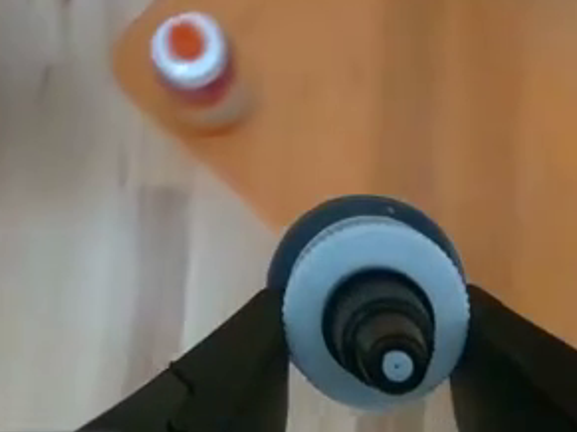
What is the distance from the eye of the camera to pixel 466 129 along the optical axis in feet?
1.166

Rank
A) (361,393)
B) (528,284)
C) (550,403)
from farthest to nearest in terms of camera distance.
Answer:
(528,284)
(361,393)
(550,403)

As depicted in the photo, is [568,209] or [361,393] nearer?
[361,393]

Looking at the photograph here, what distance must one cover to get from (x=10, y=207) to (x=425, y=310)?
1.034 feet

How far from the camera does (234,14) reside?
36.3 cm

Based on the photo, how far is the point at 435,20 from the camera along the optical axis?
1.184 ft

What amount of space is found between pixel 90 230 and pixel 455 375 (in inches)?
11.41

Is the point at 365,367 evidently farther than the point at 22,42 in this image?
No

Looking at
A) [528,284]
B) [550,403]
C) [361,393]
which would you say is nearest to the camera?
[550,403]

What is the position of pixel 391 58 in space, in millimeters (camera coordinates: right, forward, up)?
(58, 360, 89)

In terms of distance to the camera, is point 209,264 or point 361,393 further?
point 209,264

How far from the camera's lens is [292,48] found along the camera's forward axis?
1.184 ft

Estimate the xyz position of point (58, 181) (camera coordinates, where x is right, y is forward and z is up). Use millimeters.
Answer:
(-125, 356, 19)

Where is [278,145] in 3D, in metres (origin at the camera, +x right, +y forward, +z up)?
(-0.005, 0.356, 0.039)

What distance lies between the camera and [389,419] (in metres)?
0.342

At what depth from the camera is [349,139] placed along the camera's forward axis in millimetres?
356

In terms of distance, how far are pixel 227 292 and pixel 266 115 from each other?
99 millimetres

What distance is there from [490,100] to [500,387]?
30.4 centimetres

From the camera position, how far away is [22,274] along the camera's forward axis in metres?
0.352

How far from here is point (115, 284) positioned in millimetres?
351

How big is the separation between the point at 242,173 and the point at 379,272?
266mm

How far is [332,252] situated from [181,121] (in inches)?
10.71

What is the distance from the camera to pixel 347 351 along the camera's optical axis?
0.088 metres
